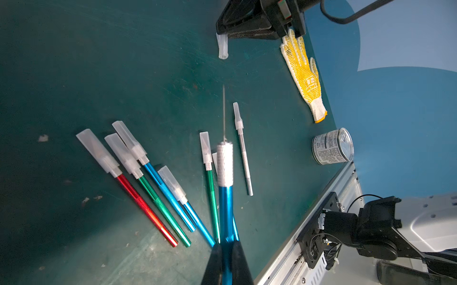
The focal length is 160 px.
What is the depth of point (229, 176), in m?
0.084
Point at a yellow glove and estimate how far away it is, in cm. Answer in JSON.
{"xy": [302, 72], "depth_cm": 39.4}
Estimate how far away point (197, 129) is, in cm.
21.5
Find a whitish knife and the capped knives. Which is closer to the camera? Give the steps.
Whitish knife: at (245, 160), depth ≈ 25.4 cm
Capped knives: at (168, 194), depth ≈ 17.9 cm
Compare the depths: 17.9 < 25.4
Answer: capped knives
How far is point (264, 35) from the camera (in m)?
0.204
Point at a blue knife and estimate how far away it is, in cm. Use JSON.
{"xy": [226, 211], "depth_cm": 8.6}
